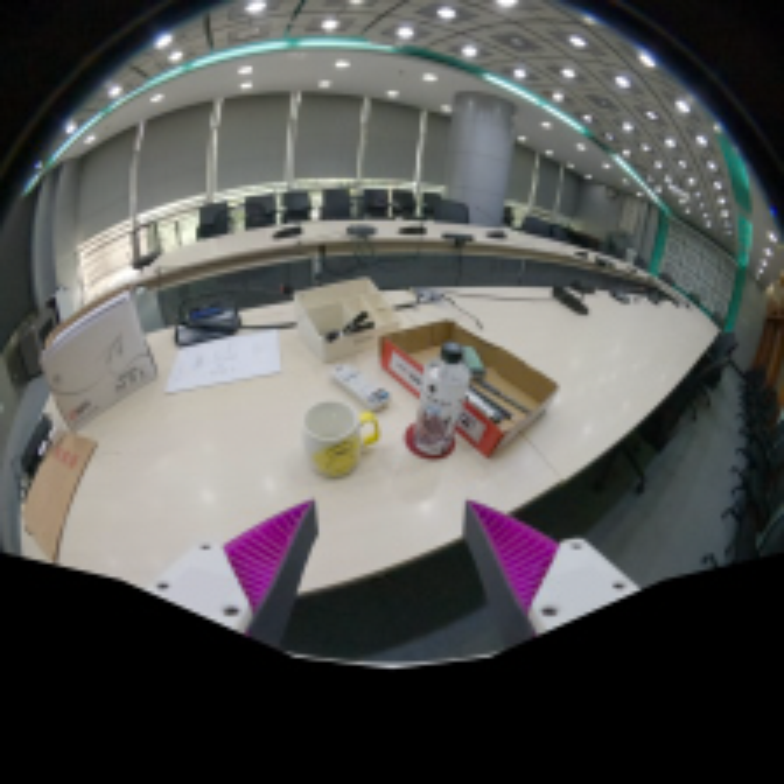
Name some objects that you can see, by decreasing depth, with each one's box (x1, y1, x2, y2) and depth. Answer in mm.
- black office chair: [392, 189, 416, 220], 5200 mm
- black office chair: [364, 189, 388, 220], 4808 mm
- black office chair: [322, 189, 354, 220], 4299 mm
- black office chair: [284, 192, 312, 224], 4120 mm
- black office chair: [550, 224, 570, 242], 3662 mm
- black office chair: [245, 196, 276, 231], 3626 mm
- black office chair: [522, 214, 550, 238], 3426 mm
- black office chair: [196, 203, 228, 238], 3392 mm
- black office chair: [434, 200, 469, 224], 3331 mm
- white box: [294, 280, 399, 364], 713 mm
- white paper sheet: [164, 329, 280, 392], 686 mm
- red cardboard box: [378, 322, 556, 458], 612 mm
- white remote control: [332, 364, 392, 410], 610 mm
- white and yellow mug: [304, 402, 382, 480], 468 mm
- clear plastic bottle: [413, 343, 472, 455], 413 mm

